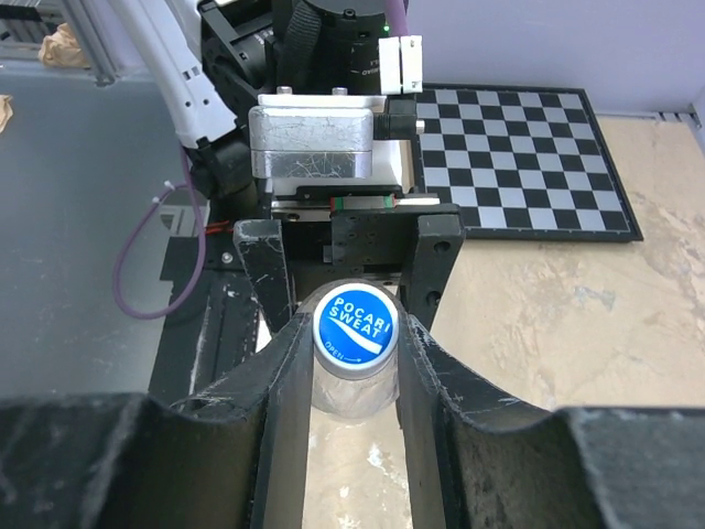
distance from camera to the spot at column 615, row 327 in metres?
0.551 m

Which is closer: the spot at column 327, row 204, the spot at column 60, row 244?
The spot at column 327, row 204

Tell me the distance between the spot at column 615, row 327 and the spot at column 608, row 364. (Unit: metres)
0.053 m

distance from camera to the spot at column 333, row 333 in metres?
0.120 m

